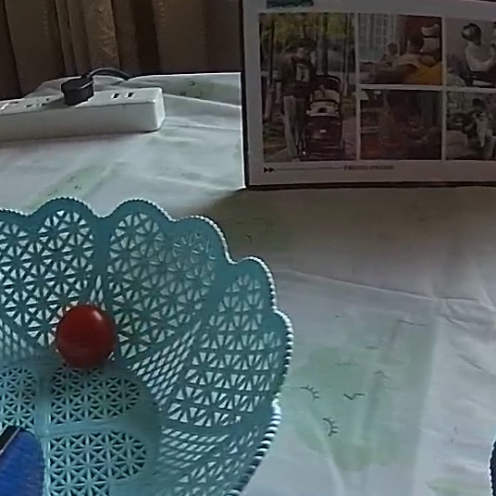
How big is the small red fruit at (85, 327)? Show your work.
Actual size ≈ 3.0 cm
Opposite edges: (85, 303), (85, 367)
Size in the image = 367 − 303 = 64 px
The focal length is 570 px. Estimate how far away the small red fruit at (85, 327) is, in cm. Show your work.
Depth = focal length × actual size / size in the image = 570 × 3.0 / 64 = 26.7 cm
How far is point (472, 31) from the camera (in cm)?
37.1
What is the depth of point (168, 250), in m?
0.271
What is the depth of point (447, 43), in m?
0.375
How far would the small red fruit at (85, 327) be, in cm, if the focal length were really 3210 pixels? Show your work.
Depth = focal length × actual size / size in the image = 3210 × 3.0 / 64 = 150.5 cm
